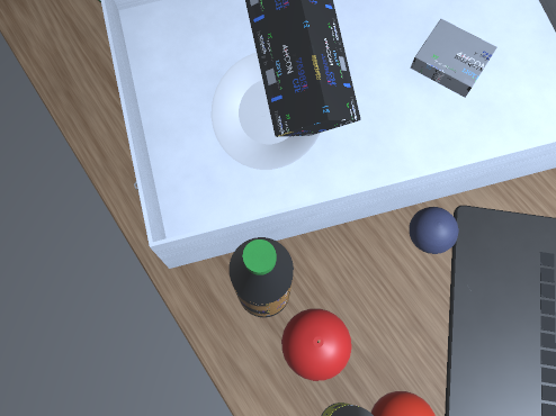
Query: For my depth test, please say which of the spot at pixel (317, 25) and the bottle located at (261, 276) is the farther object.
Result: the spot at pixel (317, 25)
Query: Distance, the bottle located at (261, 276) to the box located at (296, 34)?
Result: about 262 millimetres
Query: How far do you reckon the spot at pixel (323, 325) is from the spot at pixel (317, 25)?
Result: about 326 millimetres
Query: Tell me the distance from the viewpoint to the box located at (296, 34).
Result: about 609 millimetres
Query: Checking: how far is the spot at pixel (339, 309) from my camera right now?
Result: about 706 millimetres
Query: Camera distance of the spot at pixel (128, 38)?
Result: about 812 millimetres
